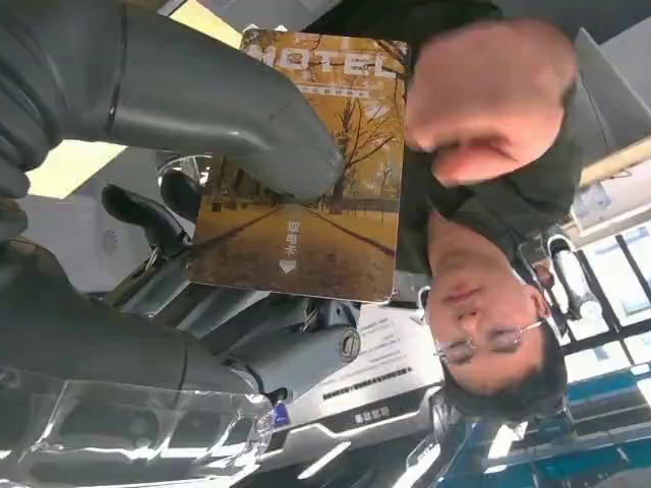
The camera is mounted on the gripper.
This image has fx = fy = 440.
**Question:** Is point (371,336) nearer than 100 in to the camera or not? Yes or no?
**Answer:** no

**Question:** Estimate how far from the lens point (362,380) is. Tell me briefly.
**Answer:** Seen from the camera, point (362,380) lies at a depth of 7669 mm.

